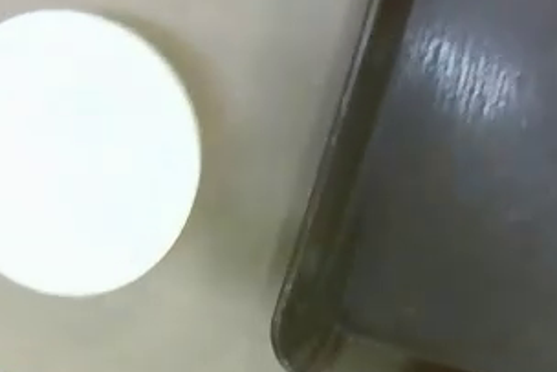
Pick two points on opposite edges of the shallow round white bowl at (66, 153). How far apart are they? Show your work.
Real size ≈ 11.4 cm
Edges: (65, 10), (65, 295)
Size in pixels = 295 - 10 = 285 px
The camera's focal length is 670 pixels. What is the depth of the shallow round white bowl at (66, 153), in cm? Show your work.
Distance = focal length × real size / size in pixels = 670 × 11.4 / 285 = 26.8 cm
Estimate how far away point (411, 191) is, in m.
0.277
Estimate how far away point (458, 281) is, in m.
0.286
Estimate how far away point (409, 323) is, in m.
0.297
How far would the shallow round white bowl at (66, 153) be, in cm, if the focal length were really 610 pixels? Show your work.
Distance = focal length × real size / size in pixels = 610 × 11.4 / 285 = 24.4 cm
